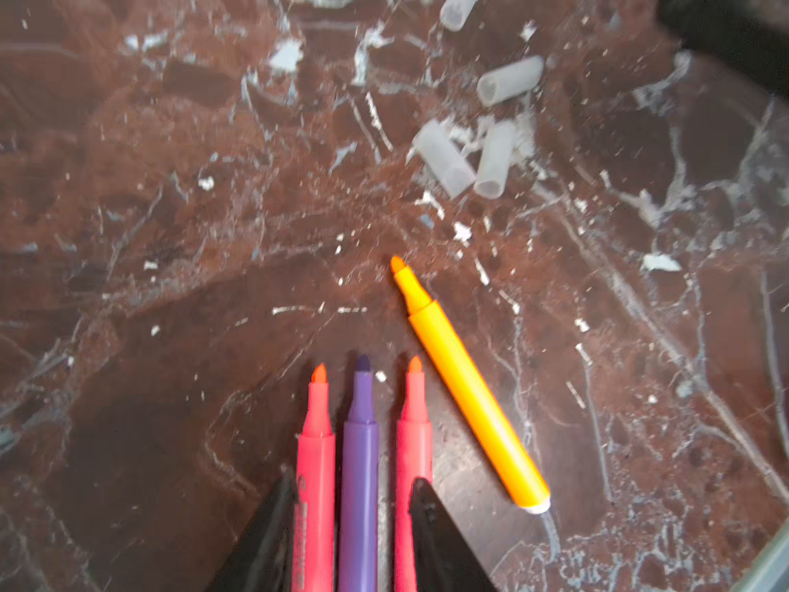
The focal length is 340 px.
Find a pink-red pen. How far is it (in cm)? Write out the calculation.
Location: (318, 496)
Edges: (297, 486), (334, 487)
Size in pixels = sqrt((334 - 297)^2 + (487 - 486)^2) = 37 px
Actual size: about 1.4 cm
Distance from the camera = focal length * actual size / size in pixels = 340 * 1.4 / 37 = 12.9 cm
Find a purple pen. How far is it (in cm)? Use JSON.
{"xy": [359, 474], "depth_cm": 13.5}
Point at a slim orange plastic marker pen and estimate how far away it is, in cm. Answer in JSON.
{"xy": [481, 409], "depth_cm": 15.1}
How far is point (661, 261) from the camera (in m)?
0.21
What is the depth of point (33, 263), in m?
0.13
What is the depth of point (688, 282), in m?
0.21
